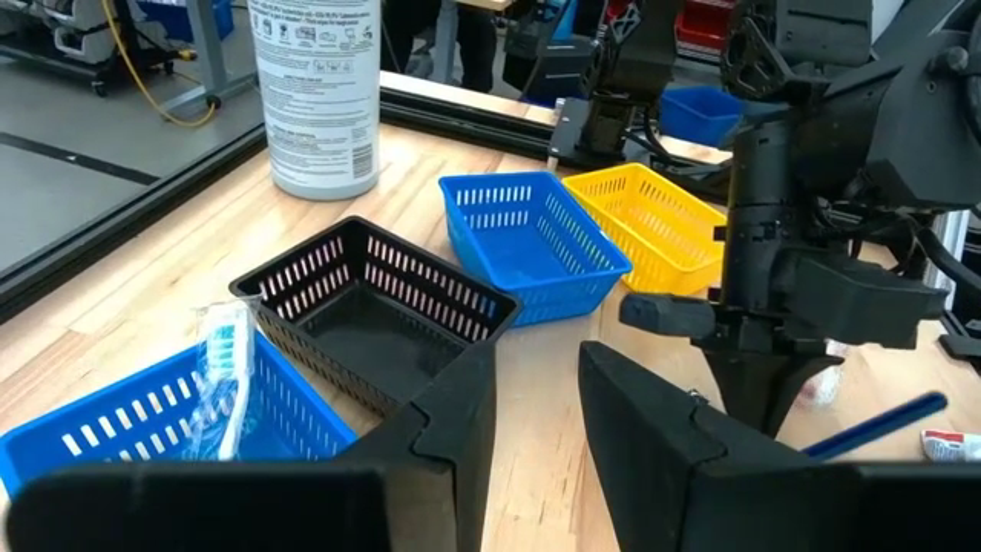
> Which vertical edge of the frame is not the closest one to the blue tray seen at (124, 423), left or right?
right
> For a person standing where the camera is and facing the same way, which hand, right or left, is farther from the blue tray seen at (124, 423)?
right
